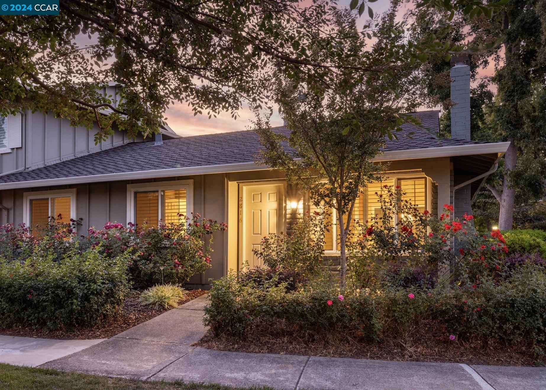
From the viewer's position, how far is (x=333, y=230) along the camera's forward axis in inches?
324

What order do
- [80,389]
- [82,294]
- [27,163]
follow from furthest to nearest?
[27,163], [82,294], [80,389]

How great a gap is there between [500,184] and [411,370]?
713 inches

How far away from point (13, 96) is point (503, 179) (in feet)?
64.6

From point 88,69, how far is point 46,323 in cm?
390

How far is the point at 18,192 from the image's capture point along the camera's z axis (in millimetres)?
11508

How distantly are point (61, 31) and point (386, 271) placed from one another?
5.35m

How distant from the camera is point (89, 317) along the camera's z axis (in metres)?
5.77

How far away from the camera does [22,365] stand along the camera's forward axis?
14.3ft

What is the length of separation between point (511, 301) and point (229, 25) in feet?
15.1

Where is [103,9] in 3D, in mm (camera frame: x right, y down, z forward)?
(-1811, -1991, 4312)

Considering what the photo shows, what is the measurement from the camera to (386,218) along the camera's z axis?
6.62 m

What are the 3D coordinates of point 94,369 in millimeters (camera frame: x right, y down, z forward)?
(-1876, 1832, 4238)

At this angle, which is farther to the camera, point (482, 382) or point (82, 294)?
point (82, 294)

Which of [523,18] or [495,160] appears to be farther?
[523,18]

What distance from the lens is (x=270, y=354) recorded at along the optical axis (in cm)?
466

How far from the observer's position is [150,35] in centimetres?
557

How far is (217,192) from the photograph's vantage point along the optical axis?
9000 millimetres

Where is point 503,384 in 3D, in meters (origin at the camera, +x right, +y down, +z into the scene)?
(2.16, 1.77, 3.77)

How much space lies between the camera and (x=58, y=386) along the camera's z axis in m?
3.74

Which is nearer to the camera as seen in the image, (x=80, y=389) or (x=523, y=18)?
(x=80, y=389)

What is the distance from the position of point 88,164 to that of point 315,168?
8083mm

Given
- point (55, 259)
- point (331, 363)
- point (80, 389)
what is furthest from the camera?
point (55, 259)
